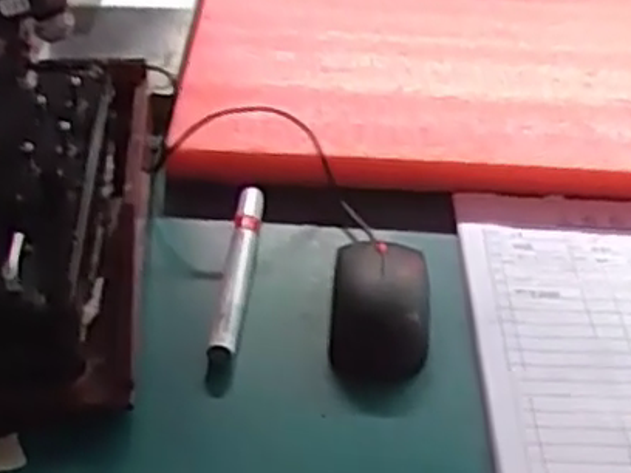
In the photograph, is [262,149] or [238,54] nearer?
[262,149]

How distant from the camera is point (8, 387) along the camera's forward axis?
47.5cm

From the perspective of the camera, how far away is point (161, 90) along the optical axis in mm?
670

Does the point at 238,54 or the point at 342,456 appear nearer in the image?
the point at 342,456

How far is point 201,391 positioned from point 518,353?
0.176m

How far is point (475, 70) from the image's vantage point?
0.708 meters

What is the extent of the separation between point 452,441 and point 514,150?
0.735 feet

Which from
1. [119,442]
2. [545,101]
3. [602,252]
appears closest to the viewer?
[119,442]

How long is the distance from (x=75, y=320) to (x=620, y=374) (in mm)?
288

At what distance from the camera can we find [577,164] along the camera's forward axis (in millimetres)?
625

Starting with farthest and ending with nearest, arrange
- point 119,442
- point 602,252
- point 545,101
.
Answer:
point 545,101 → point 602,252 → point 119,442

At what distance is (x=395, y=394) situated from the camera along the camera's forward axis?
510 mm

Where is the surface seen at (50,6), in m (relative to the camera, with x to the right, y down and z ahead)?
(-0.148, -0.128, 0.543)

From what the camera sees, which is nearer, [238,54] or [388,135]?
[388,135]

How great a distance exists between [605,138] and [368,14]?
0.221 metres

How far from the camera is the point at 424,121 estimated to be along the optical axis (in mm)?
644

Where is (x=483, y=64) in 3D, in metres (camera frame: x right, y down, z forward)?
(0.124, -0.128, 0.712)

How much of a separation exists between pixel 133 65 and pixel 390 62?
19.2cm

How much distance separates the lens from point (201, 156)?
0.623 meters

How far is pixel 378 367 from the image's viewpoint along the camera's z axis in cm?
51.7

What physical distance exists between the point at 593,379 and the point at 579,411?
0.026m

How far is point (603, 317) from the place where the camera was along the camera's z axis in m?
0.556

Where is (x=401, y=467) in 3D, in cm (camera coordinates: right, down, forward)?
(4.2, 11.4, 47.6)
